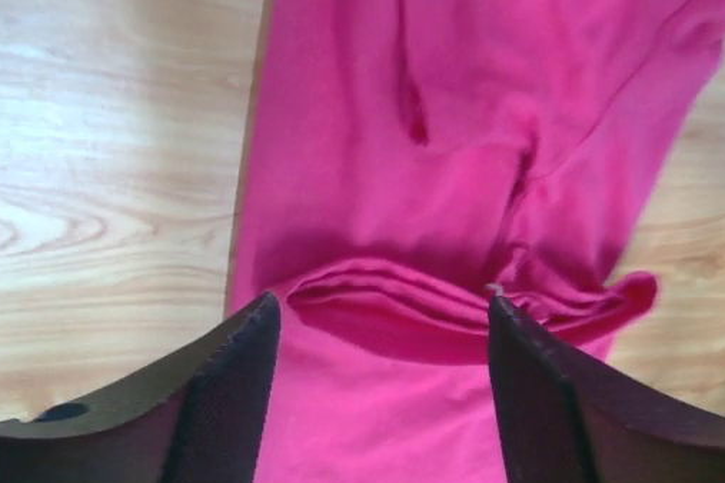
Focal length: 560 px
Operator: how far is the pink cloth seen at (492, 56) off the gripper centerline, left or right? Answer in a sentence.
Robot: To line the gripper up with the pink cloth seen at (492, 56), it needs to move 0.042 metres to the right.
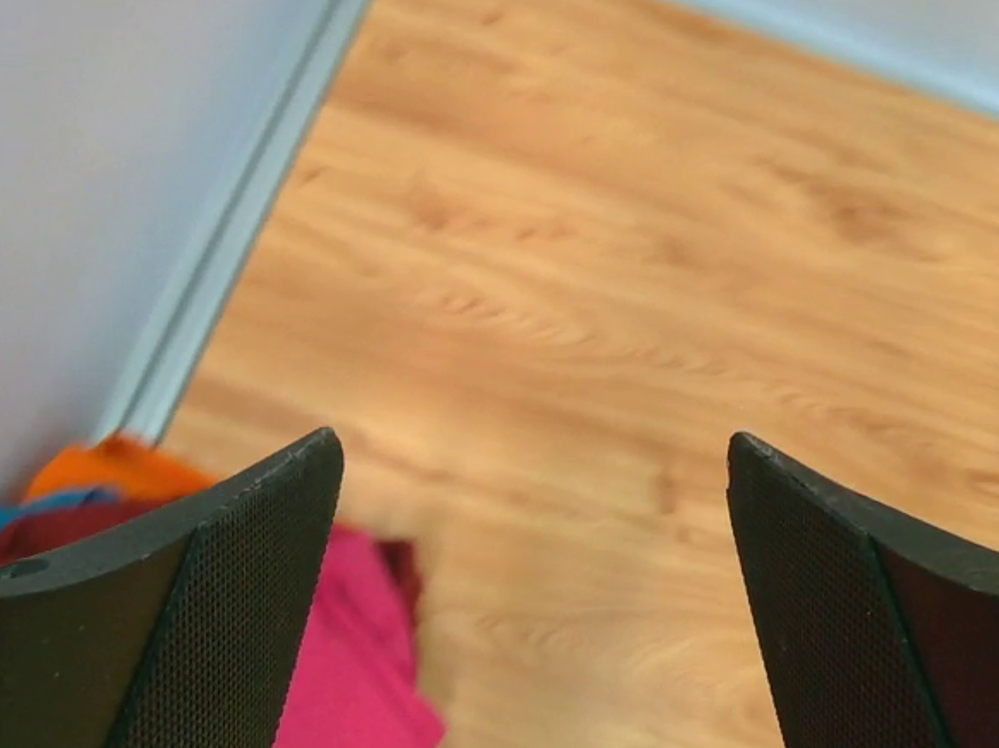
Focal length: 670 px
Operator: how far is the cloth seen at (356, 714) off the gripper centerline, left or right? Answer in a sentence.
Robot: To line the gripper up with the cloth seen at (356, 714), it needs to move 0.085 metres to the left.
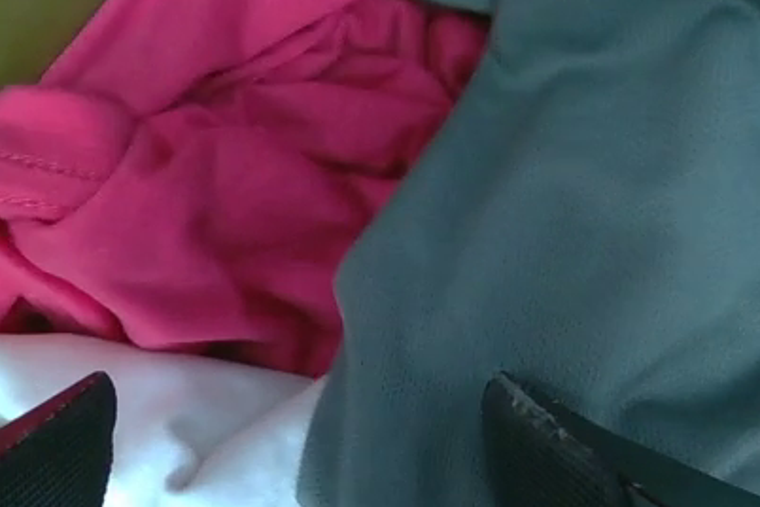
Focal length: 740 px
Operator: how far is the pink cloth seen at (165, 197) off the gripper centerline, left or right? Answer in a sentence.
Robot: To line the gripper up with the pink cloth seen at (165, 197), it needs to move 0.029 metres to the left.
